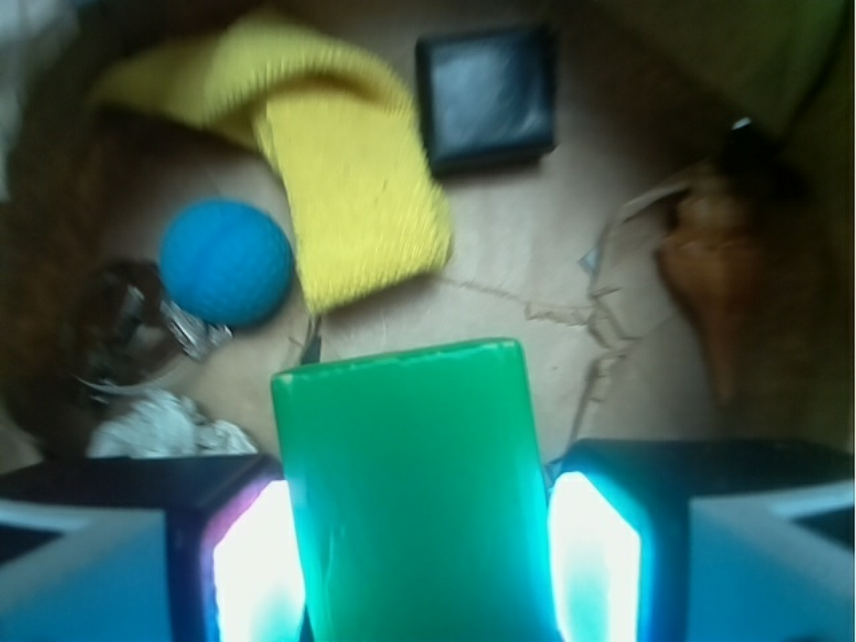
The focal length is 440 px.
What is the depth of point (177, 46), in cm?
13.5
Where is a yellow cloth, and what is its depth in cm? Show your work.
Location: (289, 92)
Endpoints: (194, 39), (431, 269)
Apparent size = √((431 − 194)² + (269 − 39)²) = 330 px
True size ≈ 10.7 cm
Depth = focal length × true size / apparent size = 440 × 10.7 / 330 = 14.3 cm
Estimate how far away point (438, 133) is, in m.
0.146
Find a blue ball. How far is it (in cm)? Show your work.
Location: (228, 260)
Endpoints: (160, 252), (290, 272)
Apparent size = √((290 − 160)² + (272 − 252)²) = 132 px
True size ≈ 3.9 cm
Depth = focal length × true size / apparent size = 440 × 3.9 / 132 = 13.0 cm
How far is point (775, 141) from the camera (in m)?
0.116
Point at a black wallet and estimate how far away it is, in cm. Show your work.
Location: (486, 83)
Endpoints: (420, 107), (554, 92)
Apparent size = √((554 − 420)² + (107 − 92)²) = 135 px
True size ≈ 4.7 cm
Depth = focal length × true size / apparent size = 440 × 4.7 / 135 = 15.3 cm
